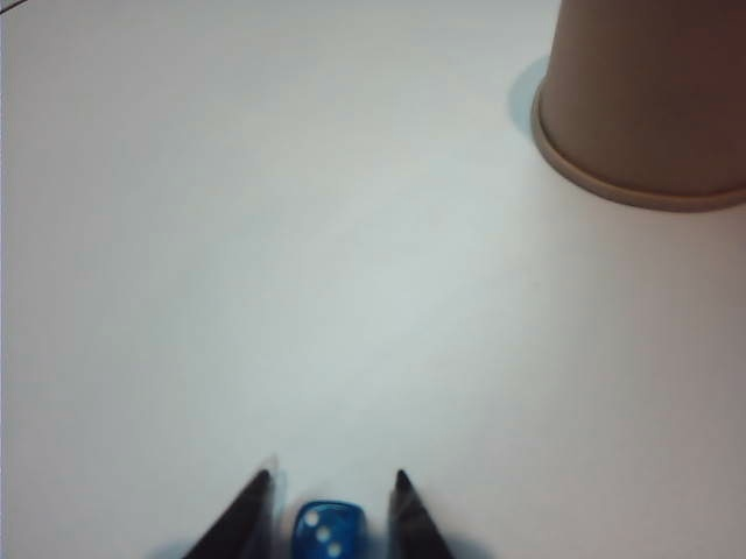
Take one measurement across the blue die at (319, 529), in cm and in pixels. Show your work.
True size ≈ 1.3 cm
Edges: (294, 529), (364, 529)
Apparent size = 364 − 294 = 70 px
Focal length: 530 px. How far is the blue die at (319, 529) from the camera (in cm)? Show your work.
Distance from the camera = focal length × true size / apparent size = 530 × 1.3 / 70 = 9.8 cm
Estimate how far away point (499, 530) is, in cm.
9.9
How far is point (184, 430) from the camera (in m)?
0.12
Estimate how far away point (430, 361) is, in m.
0.12
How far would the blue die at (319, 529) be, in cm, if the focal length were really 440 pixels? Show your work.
Distance from the camera = focal length × true size / apparent size = 440 × 1.3 / 70 = 8.2 cm
